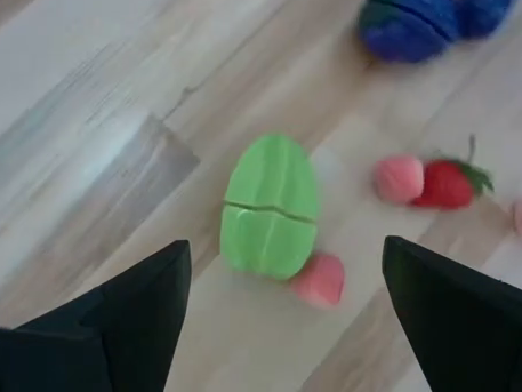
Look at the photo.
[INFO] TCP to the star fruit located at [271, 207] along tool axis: 2.7 in
